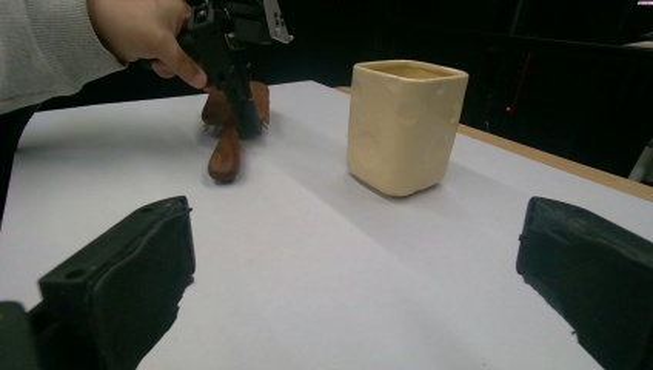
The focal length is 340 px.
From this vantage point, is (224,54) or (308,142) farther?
(308,142)

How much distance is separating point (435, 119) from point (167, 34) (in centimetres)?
26.9

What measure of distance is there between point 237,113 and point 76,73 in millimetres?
164

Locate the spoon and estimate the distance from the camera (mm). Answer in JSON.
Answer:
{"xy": [228, 154], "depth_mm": 334}

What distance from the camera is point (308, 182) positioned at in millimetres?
336

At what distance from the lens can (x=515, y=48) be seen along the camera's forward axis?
1032 millimetres

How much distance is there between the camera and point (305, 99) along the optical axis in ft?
1.97

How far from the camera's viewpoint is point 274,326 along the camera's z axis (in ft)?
0.62

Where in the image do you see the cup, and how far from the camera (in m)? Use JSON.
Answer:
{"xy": [404, 128], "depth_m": 0.274}

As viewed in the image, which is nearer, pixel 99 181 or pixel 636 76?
pixel 99 181

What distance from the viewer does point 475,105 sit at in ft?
5.53

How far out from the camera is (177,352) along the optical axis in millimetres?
173

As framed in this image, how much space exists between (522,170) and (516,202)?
3.35 inches

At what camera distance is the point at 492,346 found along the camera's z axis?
0.18 metres

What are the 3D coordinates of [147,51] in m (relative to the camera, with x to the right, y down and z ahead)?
(-0.179, -0.133, 0.333)

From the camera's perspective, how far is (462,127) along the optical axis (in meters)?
0.55

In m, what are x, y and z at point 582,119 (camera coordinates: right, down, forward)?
(1.055, -0.268, 1.363)

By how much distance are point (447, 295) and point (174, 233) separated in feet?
0.61

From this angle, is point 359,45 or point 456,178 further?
point 359,45
